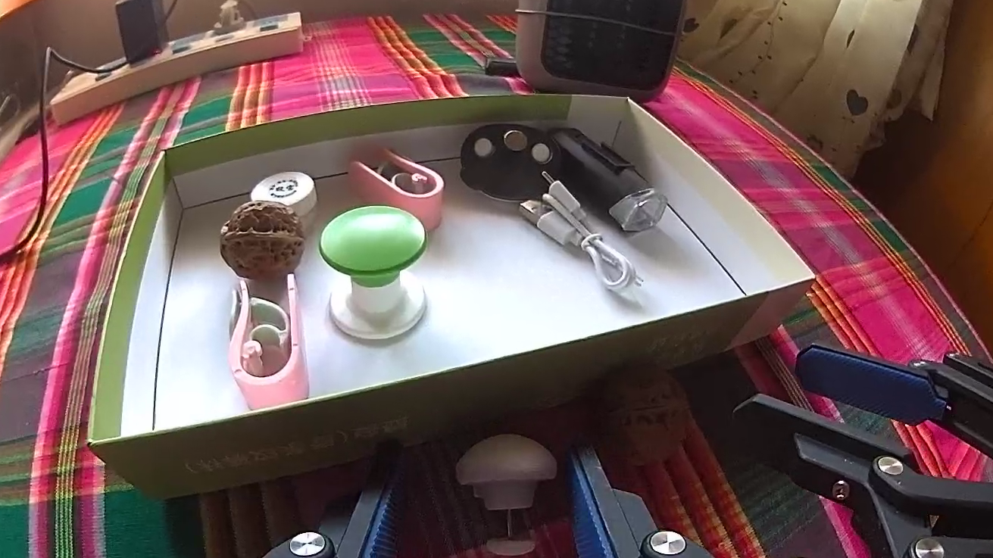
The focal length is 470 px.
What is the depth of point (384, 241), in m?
0.13
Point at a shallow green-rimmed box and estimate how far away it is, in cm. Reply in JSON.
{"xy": [520, 328], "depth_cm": 16.1}
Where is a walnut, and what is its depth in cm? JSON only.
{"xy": [263, 232], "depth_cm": 14.4}
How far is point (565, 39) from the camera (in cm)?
25.9
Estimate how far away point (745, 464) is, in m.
0.14
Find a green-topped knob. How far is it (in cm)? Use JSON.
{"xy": [369, 245], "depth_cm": 13.2}
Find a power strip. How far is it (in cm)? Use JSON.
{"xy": [272, 37], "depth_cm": 30.9}
